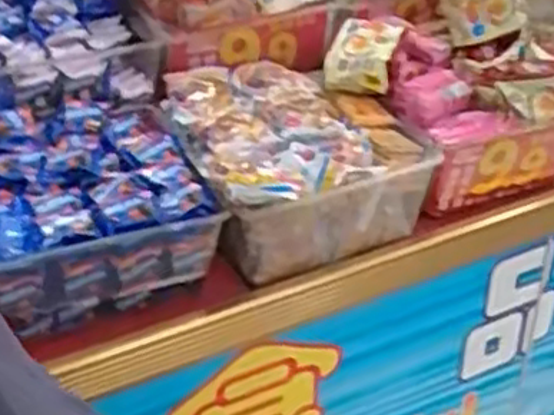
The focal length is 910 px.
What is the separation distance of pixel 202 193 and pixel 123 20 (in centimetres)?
34.8

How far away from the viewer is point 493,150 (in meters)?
1.194

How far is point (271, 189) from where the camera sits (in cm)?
103.3

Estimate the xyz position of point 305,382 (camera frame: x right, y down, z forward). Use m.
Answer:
(0.038, 0.234, 1.235)

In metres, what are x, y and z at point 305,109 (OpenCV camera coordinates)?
(0.036, -0.124, 1.154)

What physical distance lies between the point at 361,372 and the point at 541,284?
0.324 metres

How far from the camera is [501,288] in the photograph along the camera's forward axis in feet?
4.389

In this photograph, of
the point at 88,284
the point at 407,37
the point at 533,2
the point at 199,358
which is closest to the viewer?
the point at 88,284

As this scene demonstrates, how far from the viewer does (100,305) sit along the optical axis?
1.043 m

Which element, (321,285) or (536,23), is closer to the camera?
(321,285)

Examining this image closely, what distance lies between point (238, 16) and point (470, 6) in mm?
328

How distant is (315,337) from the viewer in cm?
120.2

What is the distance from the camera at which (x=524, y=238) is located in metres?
1.305

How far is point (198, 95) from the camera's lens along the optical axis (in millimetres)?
1163

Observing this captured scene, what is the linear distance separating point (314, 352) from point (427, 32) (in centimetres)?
46.8

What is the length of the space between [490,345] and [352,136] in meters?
0.441

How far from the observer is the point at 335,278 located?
1.172m

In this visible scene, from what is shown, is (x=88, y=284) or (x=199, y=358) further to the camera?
(x=199, y=358)

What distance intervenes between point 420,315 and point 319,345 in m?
0.172

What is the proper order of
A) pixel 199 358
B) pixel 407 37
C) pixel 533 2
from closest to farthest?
pixel 199 358, pixel 407 37, pixel 533 2

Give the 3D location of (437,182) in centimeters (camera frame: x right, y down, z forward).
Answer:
(21.2, -3.3, 120.7)

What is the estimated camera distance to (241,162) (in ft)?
3.443

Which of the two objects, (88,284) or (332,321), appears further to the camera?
(332,321)
